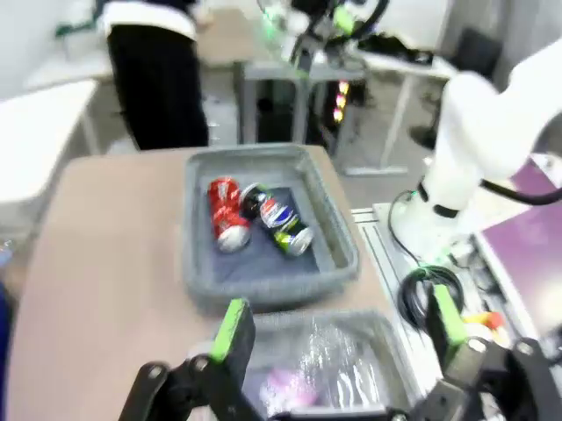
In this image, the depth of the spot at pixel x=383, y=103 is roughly 113.3 inches.
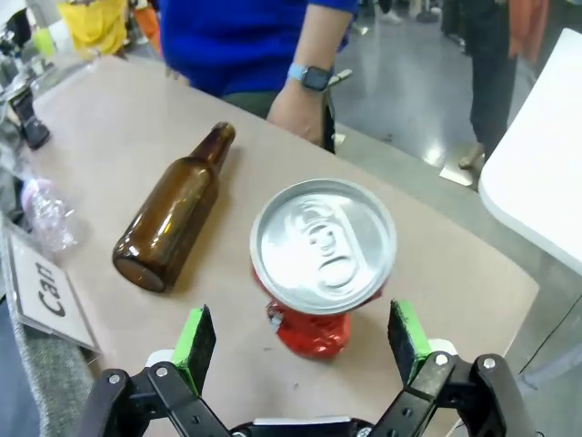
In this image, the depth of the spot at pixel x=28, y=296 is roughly 7.1 inches.
